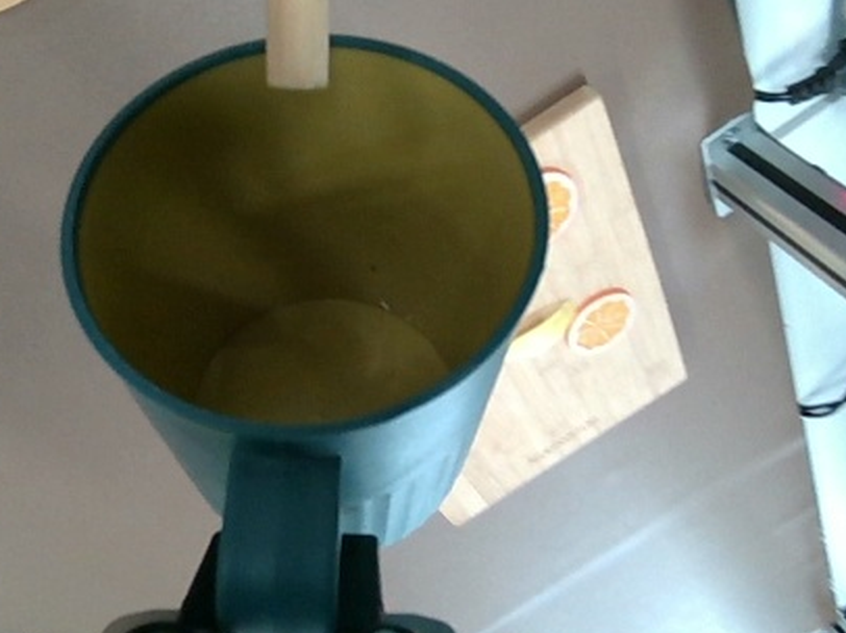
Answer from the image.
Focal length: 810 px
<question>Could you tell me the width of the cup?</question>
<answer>The real-world width of the cup is close to 7.2 cm.</answer>
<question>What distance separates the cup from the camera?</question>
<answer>The camera sees the cup at a depth of 19.4 cm.</answer>
